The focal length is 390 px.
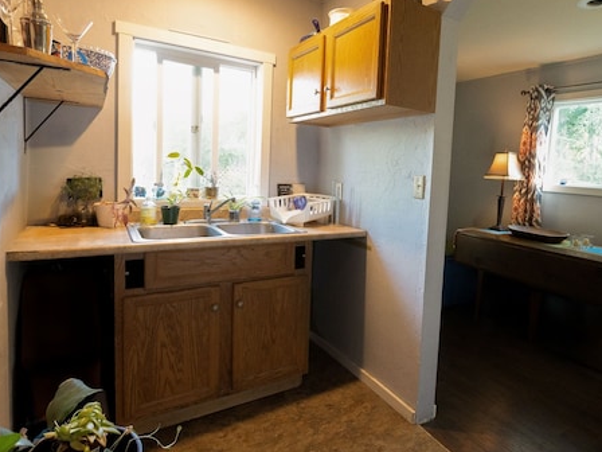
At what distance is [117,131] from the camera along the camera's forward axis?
7.42ft

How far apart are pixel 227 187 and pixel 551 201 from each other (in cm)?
283

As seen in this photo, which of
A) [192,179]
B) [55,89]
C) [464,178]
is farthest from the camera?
[464,178]

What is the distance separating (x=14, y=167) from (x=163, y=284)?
750mm

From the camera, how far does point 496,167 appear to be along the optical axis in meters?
3.36

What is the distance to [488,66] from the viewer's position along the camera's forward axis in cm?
349

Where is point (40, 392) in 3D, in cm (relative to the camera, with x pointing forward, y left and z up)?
(175, 102, -65)

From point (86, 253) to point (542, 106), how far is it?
3.55m

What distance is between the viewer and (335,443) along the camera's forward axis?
184cm

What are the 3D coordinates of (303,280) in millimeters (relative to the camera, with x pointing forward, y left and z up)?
(2147, -23, -289)

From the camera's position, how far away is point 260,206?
8.42ft

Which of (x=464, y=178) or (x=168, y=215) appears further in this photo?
(x=464, y=178)

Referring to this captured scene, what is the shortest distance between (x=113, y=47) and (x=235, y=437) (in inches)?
81.4

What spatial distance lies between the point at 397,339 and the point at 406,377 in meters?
0.19

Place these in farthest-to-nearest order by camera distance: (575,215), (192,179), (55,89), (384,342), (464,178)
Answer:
(464,178)
(575,215)
(192,179)
(384,342)
(55,89)

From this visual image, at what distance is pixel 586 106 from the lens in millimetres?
3080

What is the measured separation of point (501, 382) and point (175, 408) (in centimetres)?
183

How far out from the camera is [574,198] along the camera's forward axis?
123 inches

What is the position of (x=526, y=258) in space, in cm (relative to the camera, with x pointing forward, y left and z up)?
(273, -168, -25)

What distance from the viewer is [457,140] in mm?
4169

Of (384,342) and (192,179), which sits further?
(192,179)

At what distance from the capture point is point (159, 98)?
7.86 ft

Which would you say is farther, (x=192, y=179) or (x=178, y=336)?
(x=192, y=179)
